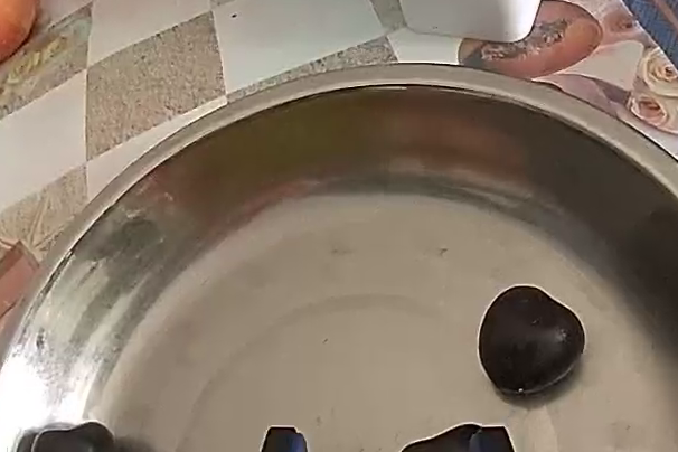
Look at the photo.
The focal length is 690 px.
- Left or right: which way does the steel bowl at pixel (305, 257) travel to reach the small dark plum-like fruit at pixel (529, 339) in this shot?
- Right.
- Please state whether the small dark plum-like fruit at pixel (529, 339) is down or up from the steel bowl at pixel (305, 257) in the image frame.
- Down.
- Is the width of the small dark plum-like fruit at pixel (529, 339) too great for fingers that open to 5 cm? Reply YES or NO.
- NO.
